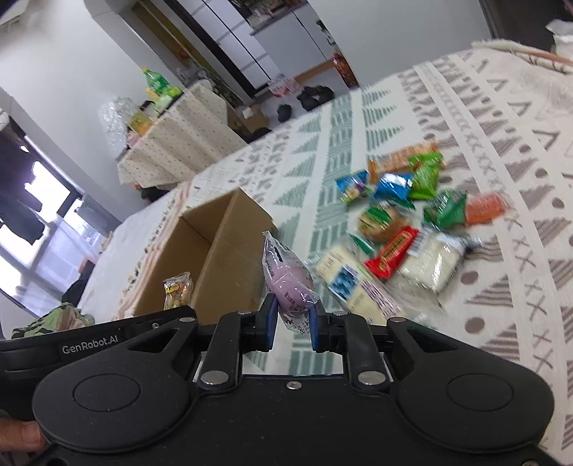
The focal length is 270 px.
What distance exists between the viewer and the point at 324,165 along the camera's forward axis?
454mm

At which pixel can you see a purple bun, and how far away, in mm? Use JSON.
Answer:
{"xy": [288, 283], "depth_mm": 129}

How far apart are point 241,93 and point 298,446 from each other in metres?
3.628

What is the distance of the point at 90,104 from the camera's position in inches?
53.34

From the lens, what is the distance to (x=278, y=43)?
212.4cm

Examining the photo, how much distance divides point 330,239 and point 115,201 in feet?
5.950

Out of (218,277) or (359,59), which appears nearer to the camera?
(218,277)

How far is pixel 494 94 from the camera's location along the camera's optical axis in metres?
0.286

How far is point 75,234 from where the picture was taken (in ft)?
6.999

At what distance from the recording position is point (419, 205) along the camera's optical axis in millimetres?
283

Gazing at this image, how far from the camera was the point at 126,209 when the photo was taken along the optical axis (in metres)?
1.640

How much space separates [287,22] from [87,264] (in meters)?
3.149

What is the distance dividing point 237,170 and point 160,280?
417 mm

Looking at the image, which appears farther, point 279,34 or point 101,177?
point 279,34

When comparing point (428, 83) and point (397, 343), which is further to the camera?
point (428, 83)

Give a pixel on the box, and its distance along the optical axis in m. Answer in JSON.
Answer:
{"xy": [215, 247], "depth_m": 0.287}

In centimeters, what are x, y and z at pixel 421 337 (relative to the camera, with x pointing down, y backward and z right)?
(3.3, -7.6, 4.2)

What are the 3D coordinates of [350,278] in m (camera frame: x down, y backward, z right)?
(0.040, -0.244, 0.053)

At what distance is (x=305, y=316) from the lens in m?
0.125
